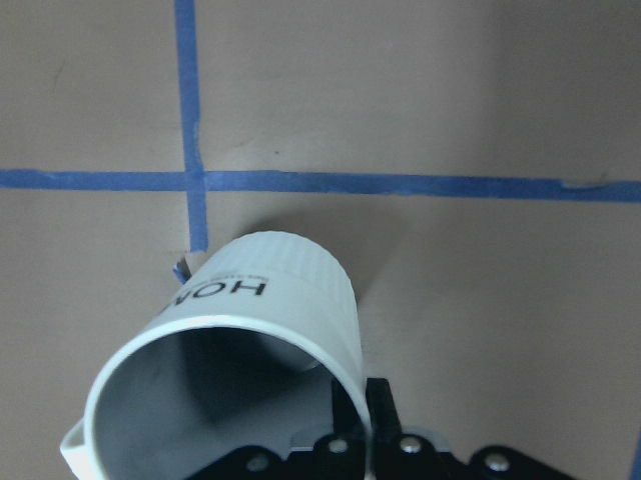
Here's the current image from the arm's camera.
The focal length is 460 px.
Which of pixel (596, 75) and pixel (178, 463) is the camera farther from? -> Pixel (596, 75).
Is distance camera to the blue tape lines at (381, 183) smaller than 9 centimetres? Return a boolean. -> False
What's the camera's distance to pixel (559, 57) (centimeters)? -> 20.3 centimetres.
